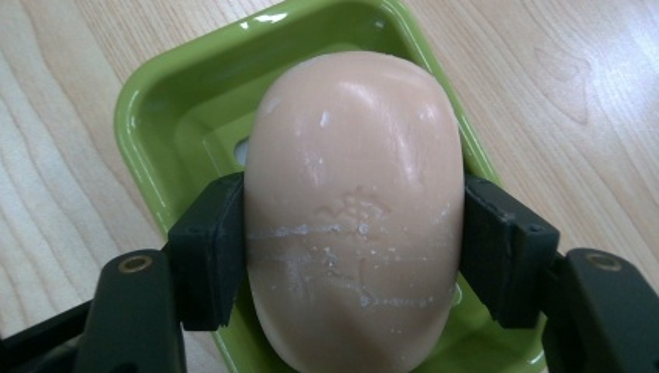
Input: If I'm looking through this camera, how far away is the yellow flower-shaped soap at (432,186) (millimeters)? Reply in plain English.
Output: I can't tell, because I don't see any yellow flower-shaped soap.
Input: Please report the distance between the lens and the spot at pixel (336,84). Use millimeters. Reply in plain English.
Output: 79 millimetres from the camera.
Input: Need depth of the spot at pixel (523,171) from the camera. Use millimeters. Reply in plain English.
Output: Around 138 millimetres.
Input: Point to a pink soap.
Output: (353,210)
